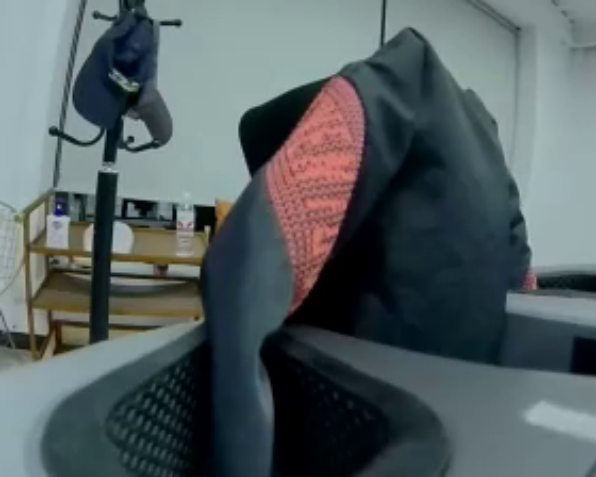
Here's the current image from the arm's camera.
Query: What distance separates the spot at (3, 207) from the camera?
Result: 0.977 m
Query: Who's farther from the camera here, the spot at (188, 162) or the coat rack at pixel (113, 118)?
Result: the spot at (188, 162)
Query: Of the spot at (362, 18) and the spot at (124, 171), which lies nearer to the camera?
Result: the spot at (124, 171)
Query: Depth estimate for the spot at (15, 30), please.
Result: 0.813 m
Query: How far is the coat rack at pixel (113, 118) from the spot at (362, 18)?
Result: 1.800 m
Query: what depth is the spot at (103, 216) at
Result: 0.666 m
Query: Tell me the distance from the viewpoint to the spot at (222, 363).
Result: 0.089 m
